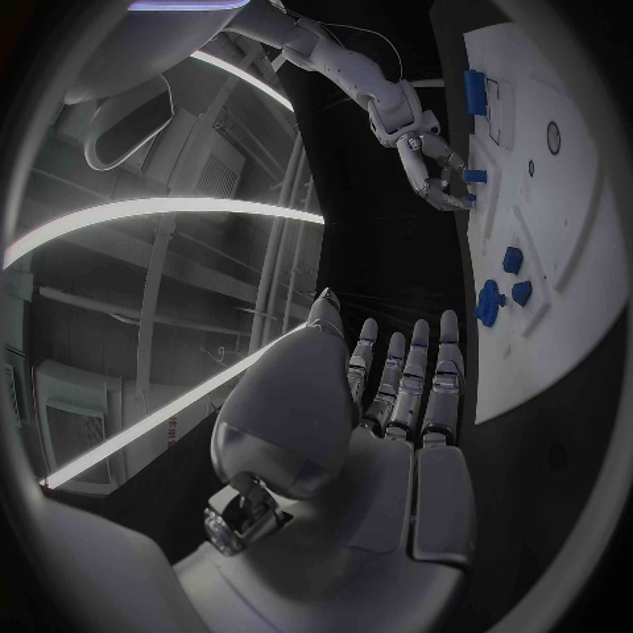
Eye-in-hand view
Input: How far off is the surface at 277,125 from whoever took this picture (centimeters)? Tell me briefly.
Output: From the lens, the surface at 277,125 is about 230.4 cm away.
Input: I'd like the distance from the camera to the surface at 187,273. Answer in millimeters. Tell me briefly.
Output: The z-distance from the camera to the surface at 187,273 is 1595 mm.
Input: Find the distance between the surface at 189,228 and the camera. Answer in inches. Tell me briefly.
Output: In camera coordinates, the surface at 189,228 has a depth of 66.6 in.
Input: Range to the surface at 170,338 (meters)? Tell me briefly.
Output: The surface at 170,338 has a depth from the camera of 1.806 m.
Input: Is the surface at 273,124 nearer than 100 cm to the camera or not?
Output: Nope.
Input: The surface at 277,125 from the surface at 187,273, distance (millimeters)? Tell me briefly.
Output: The distance from the surface at 277,125 to the surface at 187,273 is 2398 mm.
